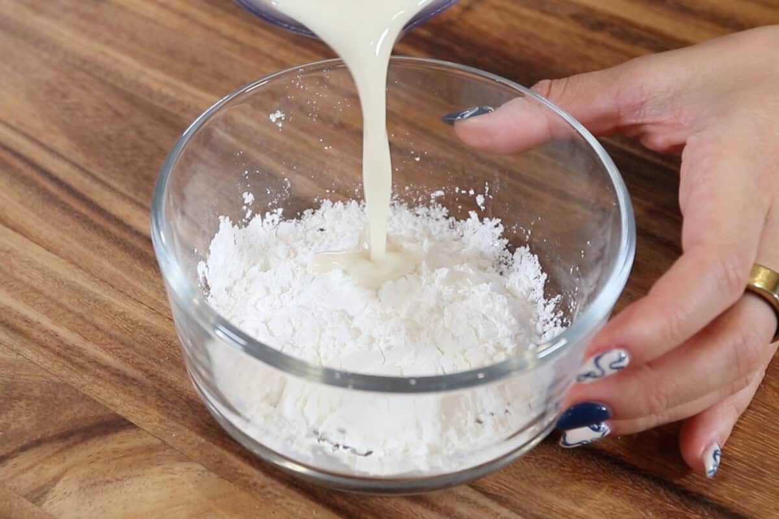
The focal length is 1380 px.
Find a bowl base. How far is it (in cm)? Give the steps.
Location: (373, 482)
Edges: (211, 414), (532, 448)
Apparent size = √((532 − 211)² + (448 − 414)²) = 323 px
True size ≈ 10.4 cm
Depth = focal length × true size / apparent size = 1380 × 10.4 / 323 = 44.4 cm
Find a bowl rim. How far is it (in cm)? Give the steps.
Location: (392, 383)
Edges: (154, 250), (626, 277)
Apparent size = √((626 − 154)² + (277 − 250)²) = 473 px
True size ≈ 14.5 cm
Depth = focal length × true size / apparent size = 1380 × 14.5 / 473 = 42.3 cm
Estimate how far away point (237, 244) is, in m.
0.52
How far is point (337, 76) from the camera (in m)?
0.53
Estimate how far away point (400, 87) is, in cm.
53.3
